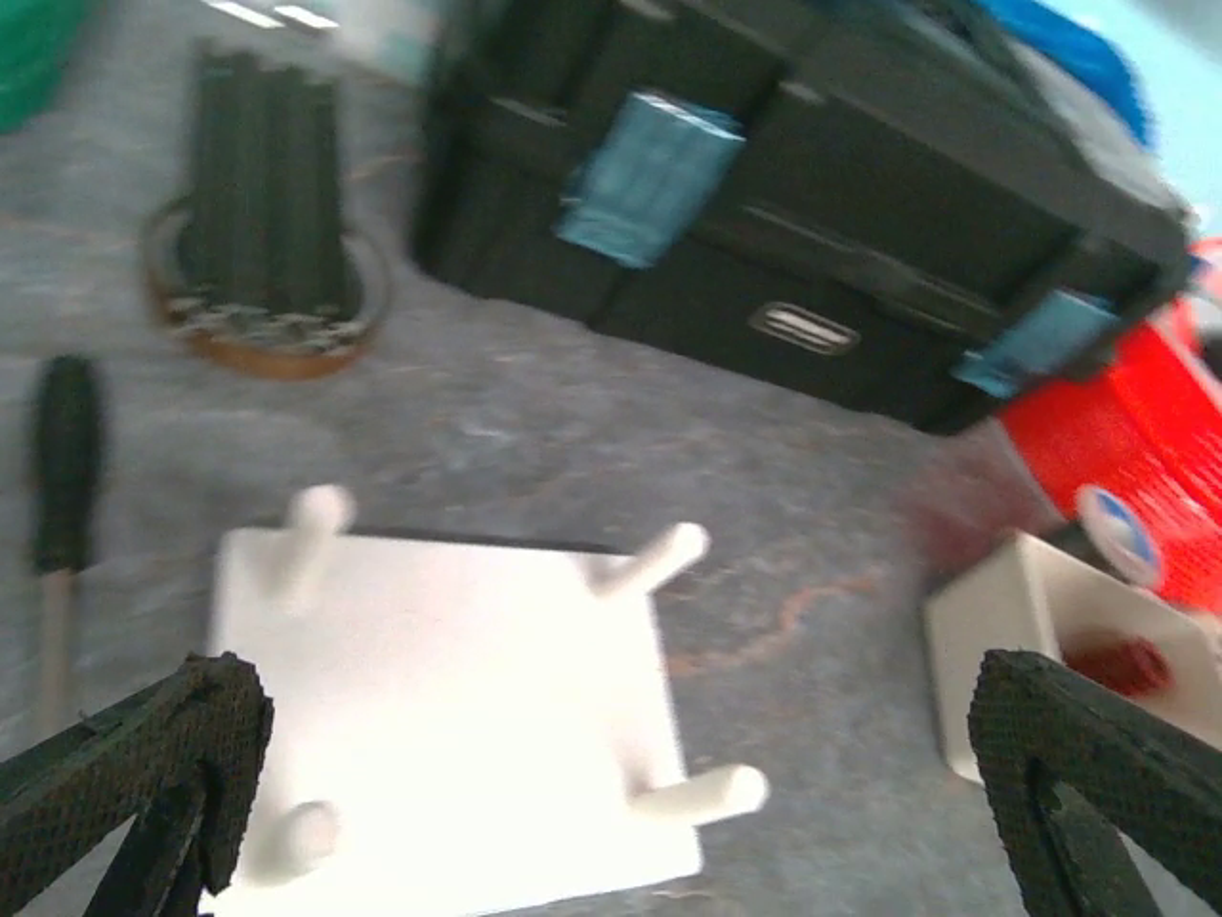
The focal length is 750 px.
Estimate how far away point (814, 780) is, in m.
0.32
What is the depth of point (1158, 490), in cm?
50.0
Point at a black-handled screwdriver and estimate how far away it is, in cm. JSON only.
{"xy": [65, 472], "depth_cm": 23.7}
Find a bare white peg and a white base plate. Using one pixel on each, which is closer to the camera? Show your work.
Bare white peg: pixel (732, 791), depth ≈ 21.8 cm
White base plate: pixel (472, 705), depth ≈ 25.4 cm
Depths: 21.8 < 25.4
Closer to the camera: bare white peg
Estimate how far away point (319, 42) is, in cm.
43.6
